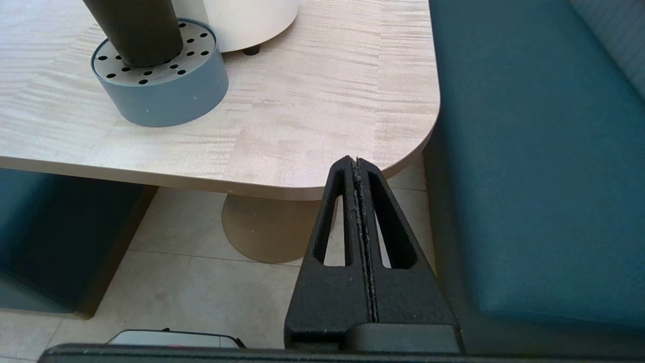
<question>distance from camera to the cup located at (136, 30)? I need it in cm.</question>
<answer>27.8</answer>
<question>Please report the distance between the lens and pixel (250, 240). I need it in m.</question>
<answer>1.057</answer>
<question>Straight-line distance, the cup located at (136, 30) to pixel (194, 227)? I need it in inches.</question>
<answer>36.0</answer>
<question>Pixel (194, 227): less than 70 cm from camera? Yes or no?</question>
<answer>no</answer>
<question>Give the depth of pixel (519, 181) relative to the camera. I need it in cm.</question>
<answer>62.5</answer>
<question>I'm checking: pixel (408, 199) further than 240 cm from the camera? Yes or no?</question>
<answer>no</answer>
